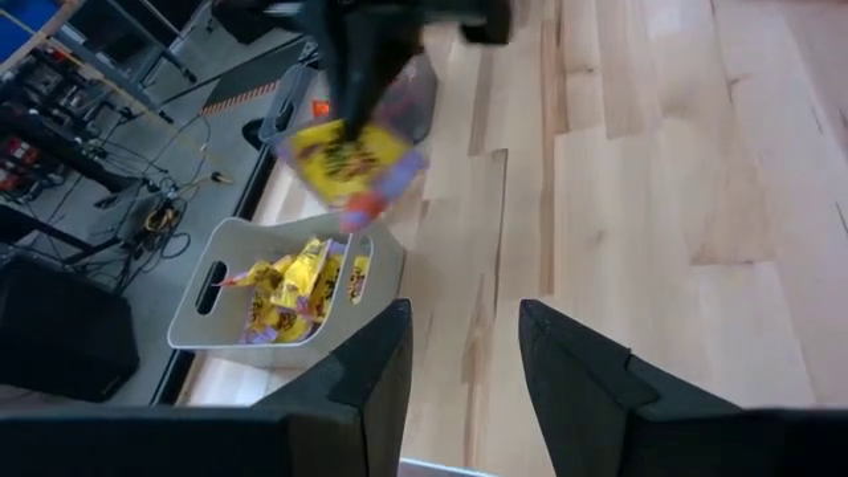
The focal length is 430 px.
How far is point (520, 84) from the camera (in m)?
0.442
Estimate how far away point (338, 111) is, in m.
0.277
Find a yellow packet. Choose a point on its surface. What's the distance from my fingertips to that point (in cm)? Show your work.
Where the fingertips would meet: at (467, 317), depth ≈ 11.0 cm
Yellow packet: at (289, 297), depth ≈ 38.3 cm
Forward = object depth − fingertip depth = 38.3 − 11.0 = 27.3 cm
Right of the fingertips ≈ -13.4 cm
Down from the fingertips ≈ 3.0 cm
Straight-line distance = √(forward² + right² + down²) = √(27.3² + (-13.4)² + 3.0²) = 30.6 cm
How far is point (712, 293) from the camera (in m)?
0.258
